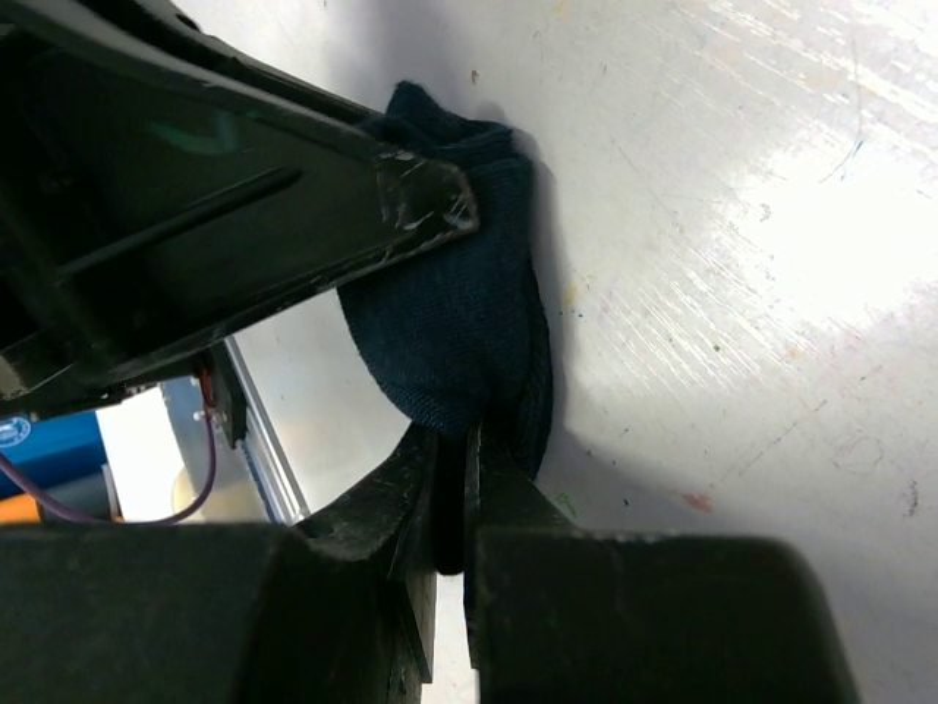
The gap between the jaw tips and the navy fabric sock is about 1.3 in.
